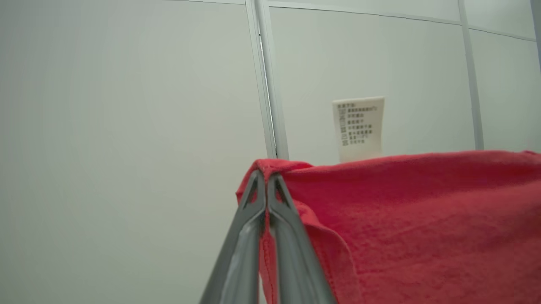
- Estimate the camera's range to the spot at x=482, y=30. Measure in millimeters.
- It's 959 mm away.
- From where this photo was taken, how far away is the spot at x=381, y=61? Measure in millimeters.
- It's about 794 mm away.
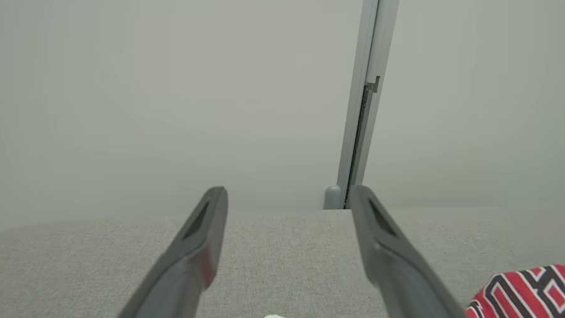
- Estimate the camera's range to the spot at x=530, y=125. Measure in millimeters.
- It's 738 mm away.
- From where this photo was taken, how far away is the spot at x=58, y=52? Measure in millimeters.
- It's about 582 mm away.
